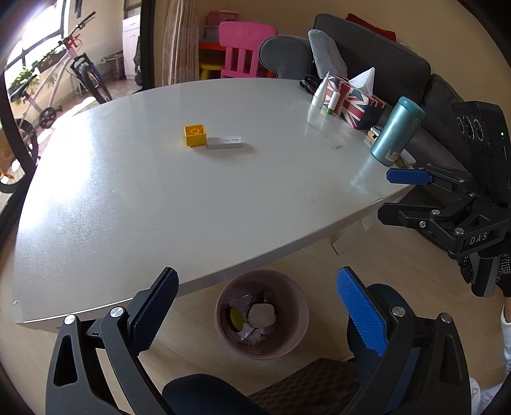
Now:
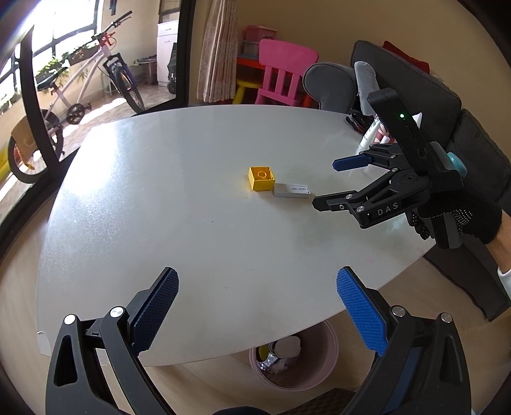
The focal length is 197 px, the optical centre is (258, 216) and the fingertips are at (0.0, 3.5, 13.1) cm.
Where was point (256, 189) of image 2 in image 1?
[190, 145]
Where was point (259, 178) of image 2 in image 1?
[191, 134]
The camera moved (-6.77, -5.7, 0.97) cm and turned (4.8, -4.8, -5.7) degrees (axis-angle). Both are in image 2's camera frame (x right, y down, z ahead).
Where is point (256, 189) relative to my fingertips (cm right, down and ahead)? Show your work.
Match in image 1: (190, 145)
Lens distortion: too large to triangulate
Depth ≈ 28.7 cm
Right of the camera = (x - centre x) × depth / focal length = (256 - 258) × 28.7 / 197 = -0.3 cm
Down from the camera = (y - centre y) × depth / focal length = (189 - 216) × 28.7 / 197 = -3.9 cm
From the fingertips = (right, down, depth) - fingertips = (-0.3, -3.9, 28.7) - (0.0, 3.5, 13.1) = (-0.3, -7.4, 15.6) cm
Between the fingers? no
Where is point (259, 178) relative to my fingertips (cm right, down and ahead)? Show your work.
Match in image 1: (191, 134)
Lens distortion: too large to triangulate
Depth ≈ 28.3 cm
Right of the camera = (x - centre x) × depth / focal length = (259 - 258) × 28.3 / 197 = 0.1 cm
Down from the camera = (y - centre y) × depth / focal length = (178 - 216) × 28.3 / 197 = -5.5 cm
From the fingertips = (right, down, depth) - fingertips = (0.1, -5.5, 28.3) - (0.0, 3.5, 13.1) = (0.1, -9.0, 15.2) cm
Between the fingers? no
